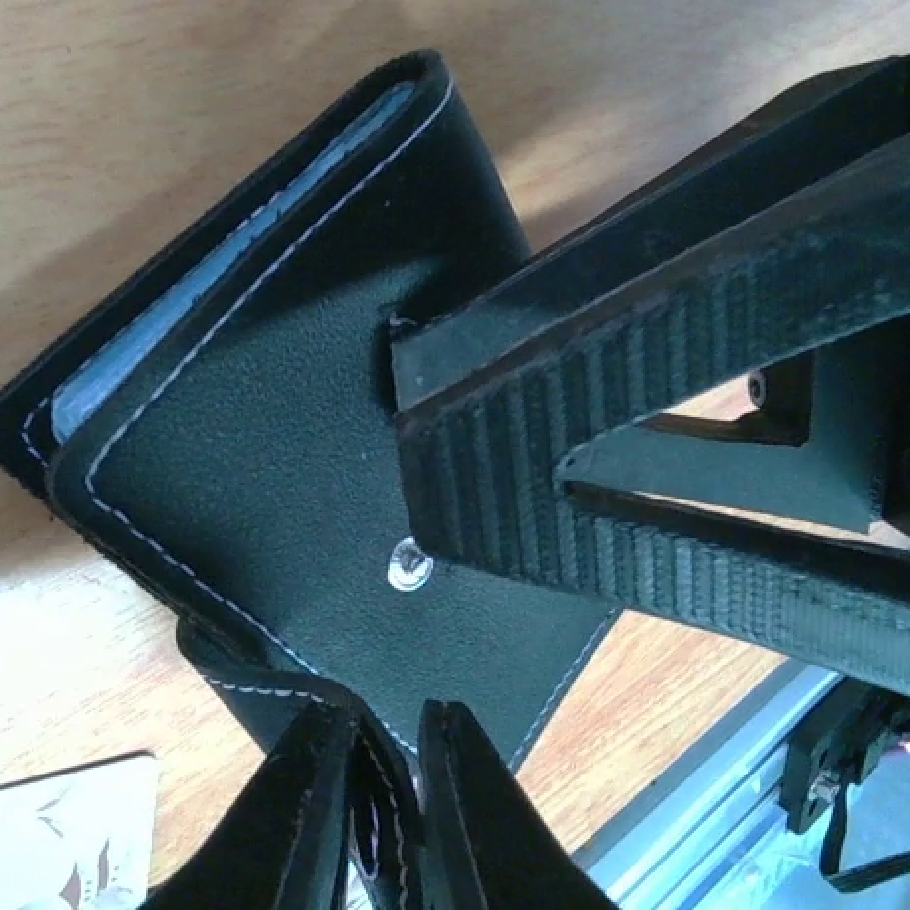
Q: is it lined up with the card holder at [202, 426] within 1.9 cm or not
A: Nope
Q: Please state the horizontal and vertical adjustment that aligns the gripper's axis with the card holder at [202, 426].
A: Left 2.2 cm, up 3.6 cm
